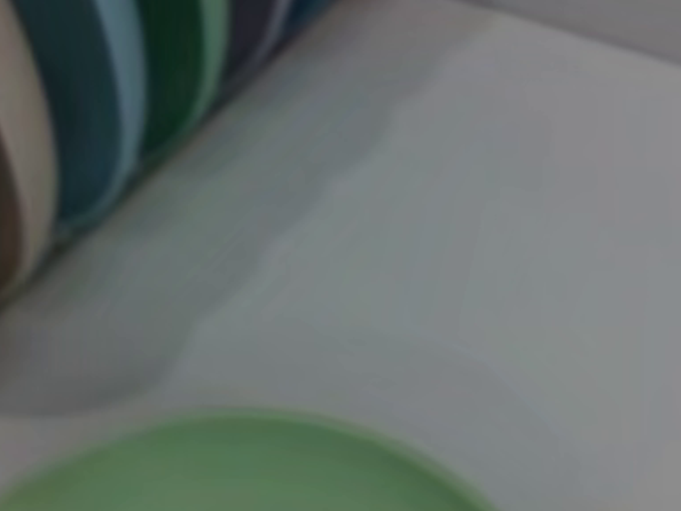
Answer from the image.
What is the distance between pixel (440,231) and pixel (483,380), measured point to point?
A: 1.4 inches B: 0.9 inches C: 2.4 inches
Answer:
C: 2.4 inches
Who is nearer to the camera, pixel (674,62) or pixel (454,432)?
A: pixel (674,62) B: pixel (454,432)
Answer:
B: pixel (454,432)
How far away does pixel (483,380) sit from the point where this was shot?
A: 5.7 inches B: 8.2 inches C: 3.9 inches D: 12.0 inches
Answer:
D: 12.0 inches
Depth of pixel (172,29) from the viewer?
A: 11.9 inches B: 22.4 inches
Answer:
A: 11.9 inches
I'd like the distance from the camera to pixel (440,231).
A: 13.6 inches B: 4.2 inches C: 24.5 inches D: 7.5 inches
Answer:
A: 13.6 inches
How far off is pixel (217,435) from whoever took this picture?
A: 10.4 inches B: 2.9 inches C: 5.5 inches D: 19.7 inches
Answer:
A: 10.4 inches
